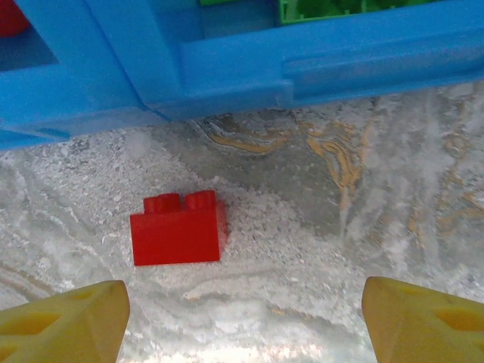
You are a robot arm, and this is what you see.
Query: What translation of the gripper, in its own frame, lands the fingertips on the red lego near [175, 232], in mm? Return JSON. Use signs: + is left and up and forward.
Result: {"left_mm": 25, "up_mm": 10, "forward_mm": 19}
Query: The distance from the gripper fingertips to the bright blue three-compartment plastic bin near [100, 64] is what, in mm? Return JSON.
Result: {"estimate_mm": 75}
